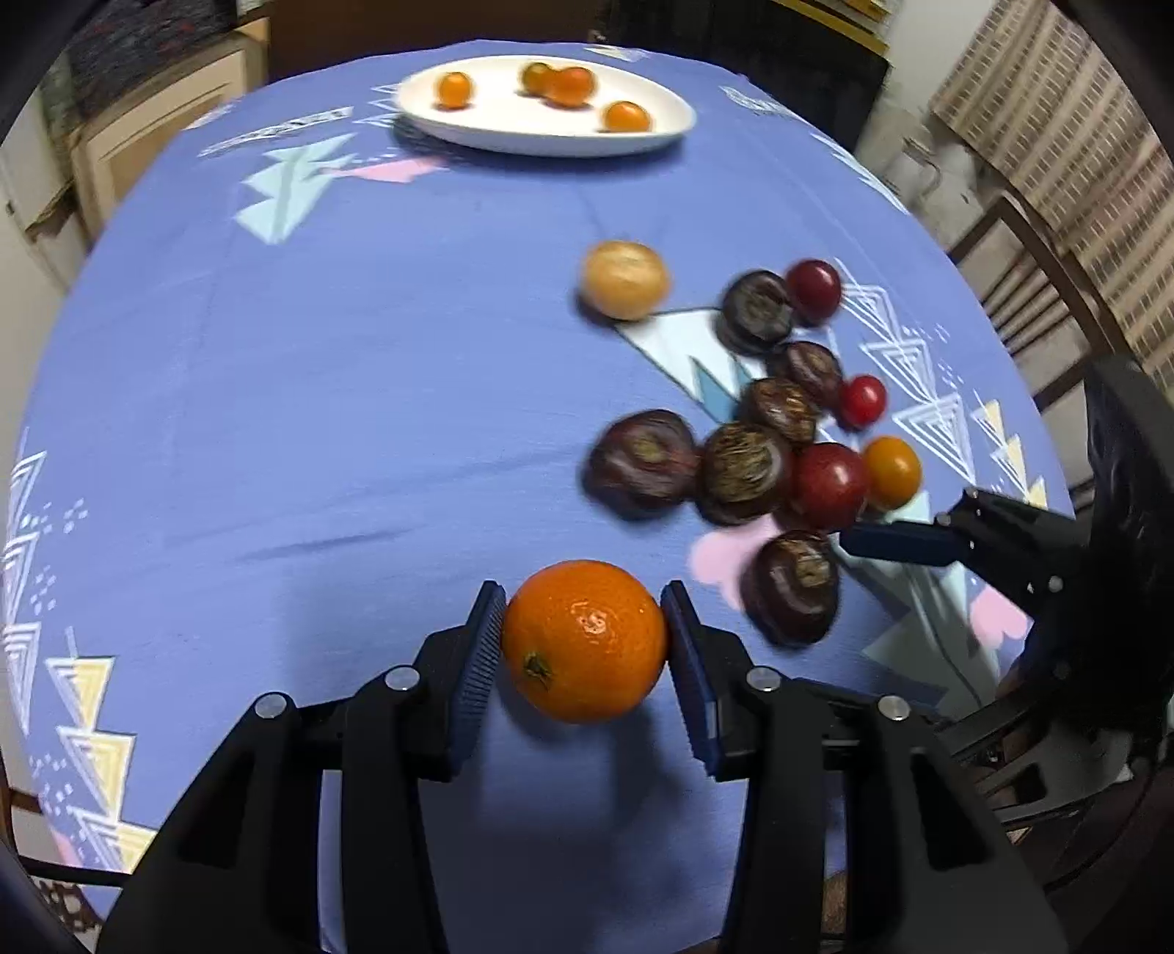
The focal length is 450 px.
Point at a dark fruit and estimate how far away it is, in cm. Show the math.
Location: (642, 465)
Opposite edges: (618, 421), (663, 511)
Apparent span = √((663 − 618)² + (511 − 421)²) = 101 px
Physical span ≈ 3.7 cm
Distance = focal length × physical span ÷ apparent span = 450 × 3.7 ÷ 101 = 16.5 cm
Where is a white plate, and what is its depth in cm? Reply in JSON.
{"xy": [503, 120], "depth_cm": 27.9}
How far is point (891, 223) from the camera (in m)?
0.334
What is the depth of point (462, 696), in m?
0.075
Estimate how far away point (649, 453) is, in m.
0.161
